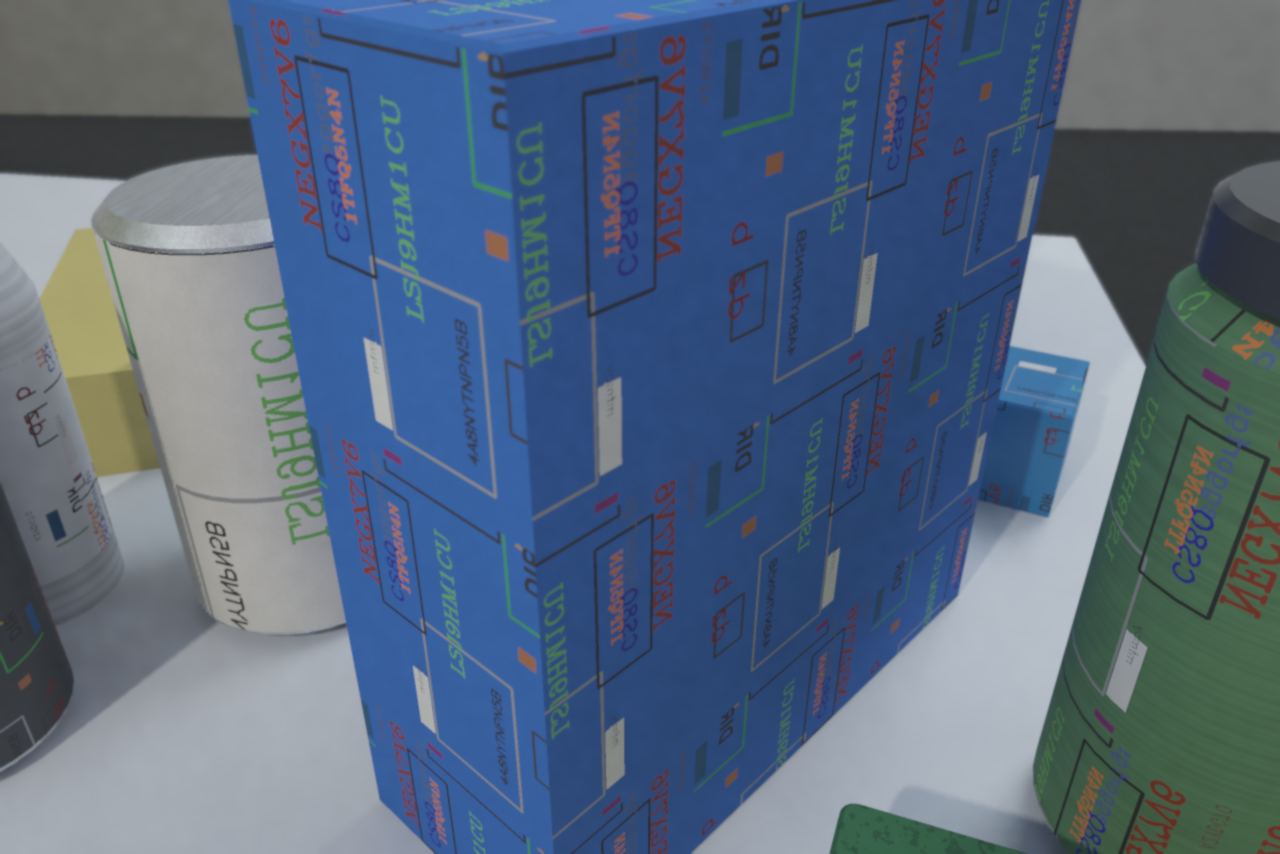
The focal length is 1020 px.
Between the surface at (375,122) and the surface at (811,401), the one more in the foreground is the surface at (375,122).
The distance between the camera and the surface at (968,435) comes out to 10.4 inches.
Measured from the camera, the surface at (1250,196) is 6.6 inches away.
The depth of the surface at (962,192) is 8.3 inches.
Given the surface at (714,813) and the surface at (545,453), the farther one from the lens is the surface at (714,813).
